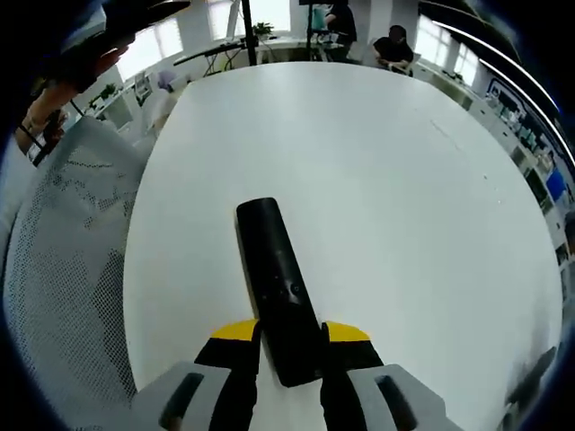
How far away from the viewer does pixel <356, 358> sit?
6.4 centimeters
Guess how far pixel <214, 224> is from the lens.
16.7 centimeters
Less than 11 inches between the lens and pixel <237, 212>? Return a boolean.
True
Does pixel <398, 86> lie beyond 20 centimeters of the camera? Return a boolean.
True
